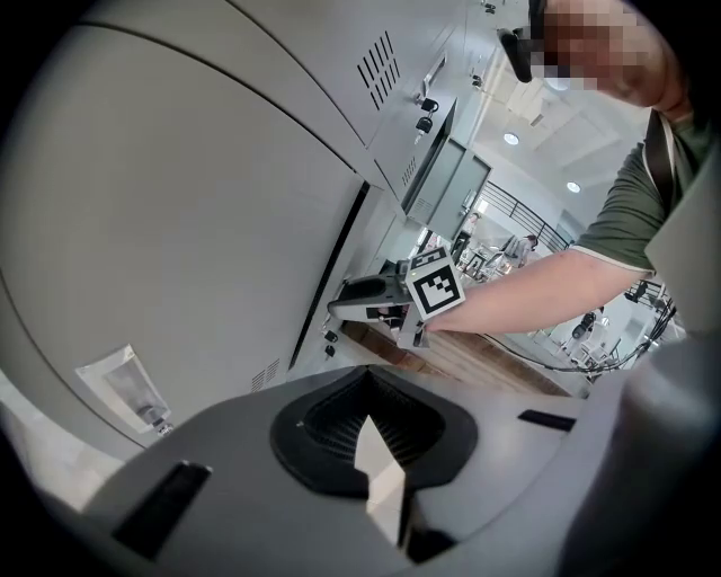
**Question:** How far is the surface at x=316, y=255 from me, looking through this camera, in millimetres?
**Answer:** It's roughly 211 mm from the lens.

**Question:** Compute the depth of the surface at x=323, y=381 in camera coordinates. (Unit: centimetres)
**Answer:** The camera is 8.4 cm from the surface at x=323, y=381.

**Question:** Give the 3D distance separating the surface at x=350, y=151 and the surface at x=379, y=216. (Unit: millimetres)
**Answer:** Estimated: 208 mm.

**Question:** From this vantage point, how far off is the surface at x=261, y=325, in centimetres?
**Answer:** Somewhere near 18.1 cm.

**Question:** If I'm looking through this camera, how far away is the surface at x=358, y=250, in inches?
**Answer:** Its depth is about 13.9 in.

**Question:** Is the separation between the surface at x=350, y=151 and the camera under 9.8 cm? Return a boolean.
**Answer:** false

